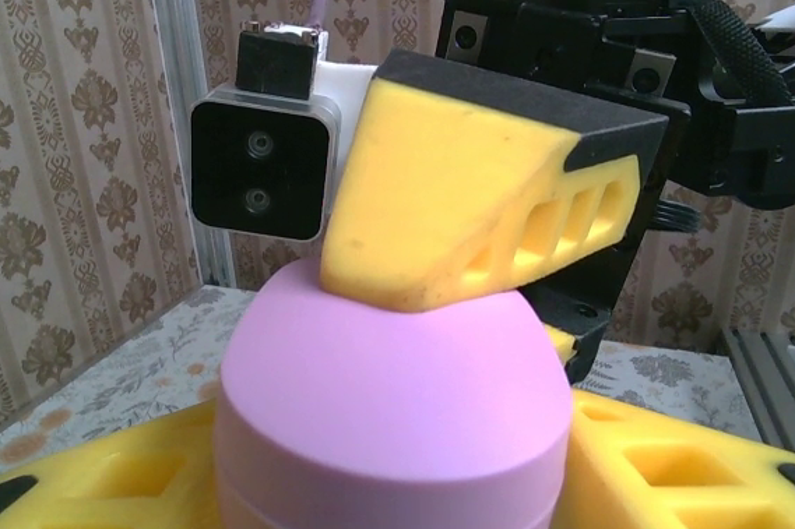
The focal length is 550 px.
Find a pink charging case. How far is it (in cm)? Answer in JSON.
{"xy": [375, 427], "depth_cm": 5.2}
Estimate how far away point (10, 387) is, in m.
0.586
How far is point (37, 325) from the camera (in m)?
0.612
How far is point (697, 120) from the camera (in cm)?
19.9
